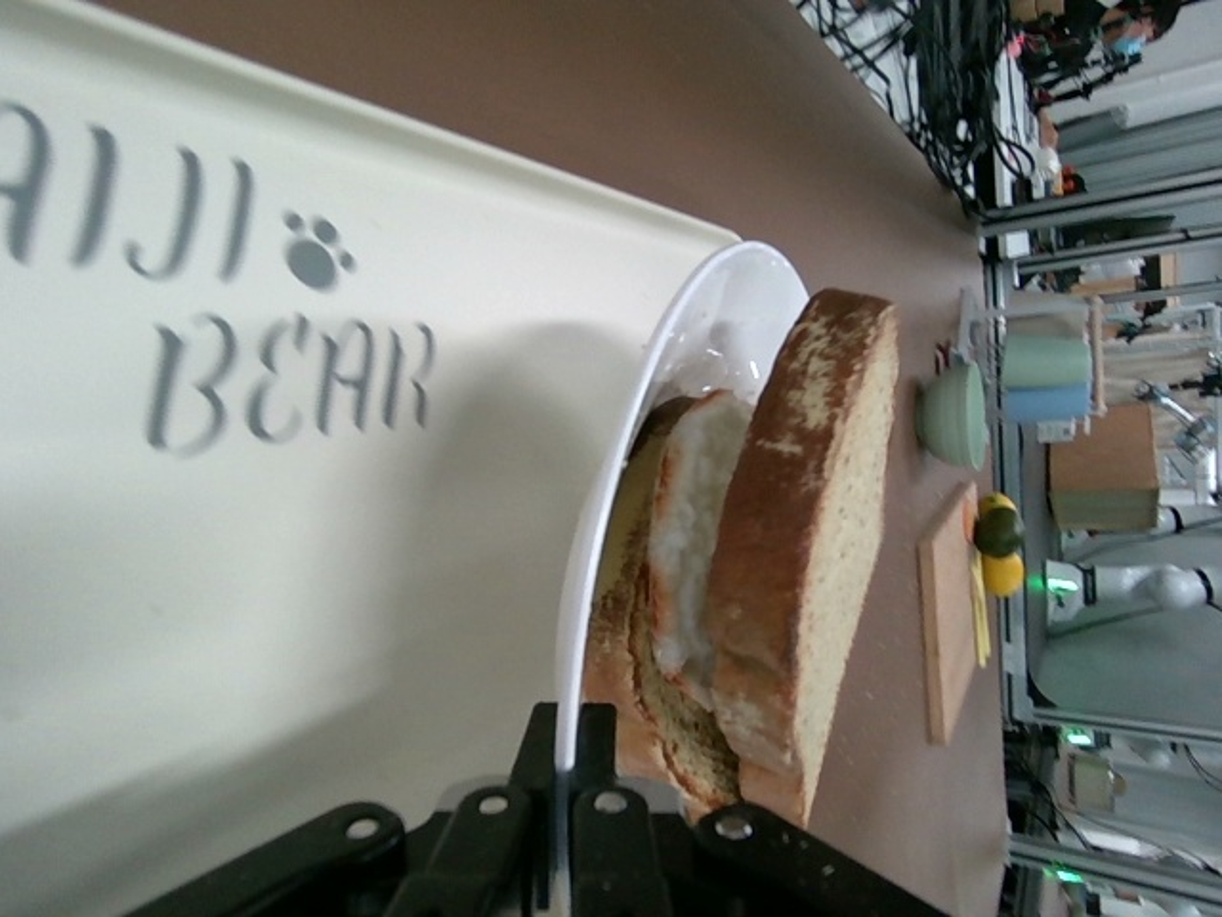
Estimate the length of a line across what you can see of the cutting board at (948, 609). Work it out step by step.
Actual size ≈ 28.3 cm
Edge pixels: (948, 501), (948, 742)
Size in pixels = 742 - 501 = 241 px
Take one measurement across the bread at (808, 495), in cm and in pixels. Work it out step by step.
Actual size ≈ 11.1 cm
Edge pixels: (740, 756), (862, 296)
Size in pixels = √((862 - 740)² + (756 - 296)²) = 476 px
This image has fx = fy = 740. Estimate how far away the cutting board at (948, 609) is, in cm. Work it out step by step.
Distance from the camera = focal length × actual size / size in pixels = 740 × 28.3 / 241 = 86.9 cm
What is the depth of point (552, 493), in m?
0.267
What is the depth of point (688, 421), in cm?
18.7
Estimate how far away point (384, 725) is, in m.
0.202
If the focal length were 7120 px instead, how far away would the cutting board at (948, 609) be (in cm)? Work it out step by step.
Distance from the camera = focal length × actual size / size in pixels = 7120 × 28.3 / 241 = 836.1 cm
